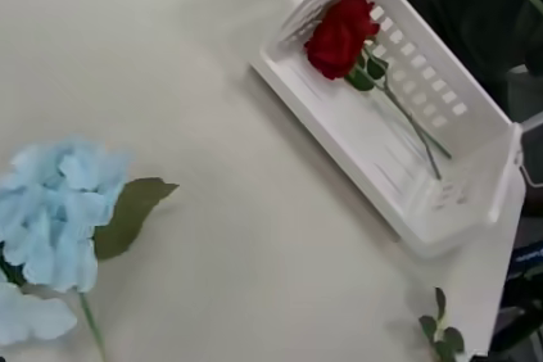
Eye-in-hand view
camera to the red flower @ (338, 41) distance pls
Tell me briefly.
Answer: 70.7 centimetres from the camera.
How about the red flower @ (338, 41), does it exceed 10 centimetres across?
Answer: no
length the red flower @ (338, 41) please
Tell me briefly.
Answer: Roughly 11.8 centimetres.
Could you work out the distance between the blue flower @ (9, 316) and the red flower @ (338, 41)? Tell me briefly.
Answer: ~53.5 centimetres
